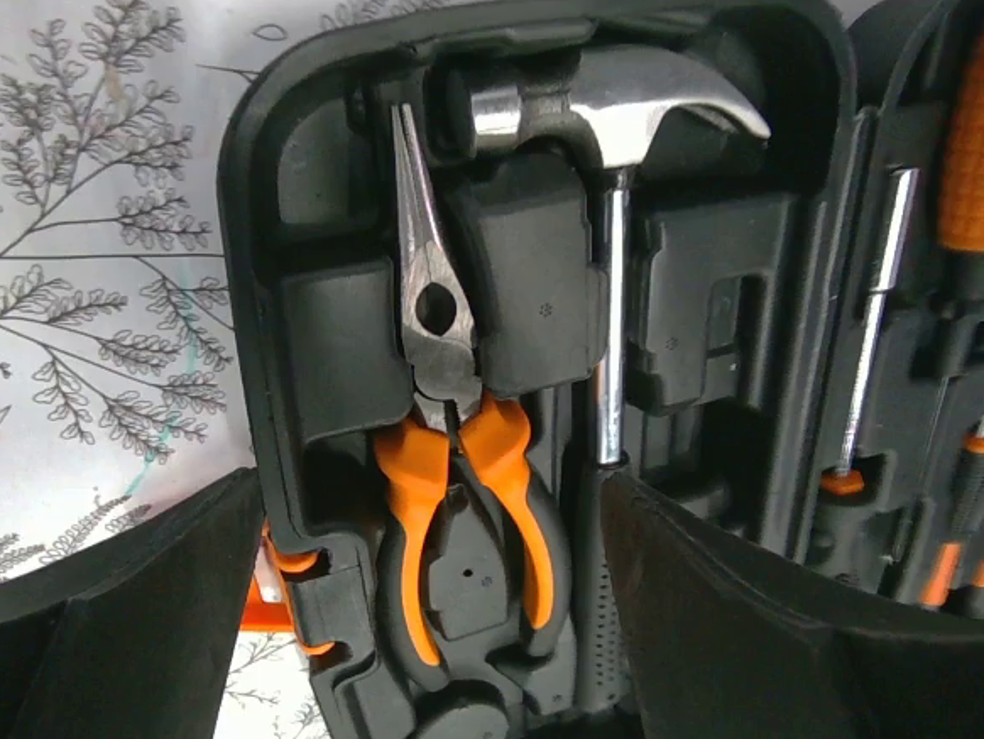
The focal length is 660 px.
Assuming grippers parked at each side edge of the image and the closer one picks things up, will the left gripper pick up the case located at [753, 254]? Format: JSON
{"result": "no"}

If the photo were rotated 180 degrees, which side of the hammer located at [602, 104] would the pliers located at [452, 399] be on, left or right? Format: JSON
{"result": "right"}

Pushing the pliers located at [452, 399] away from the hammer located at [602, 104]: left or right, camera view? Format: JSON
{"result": "left"}

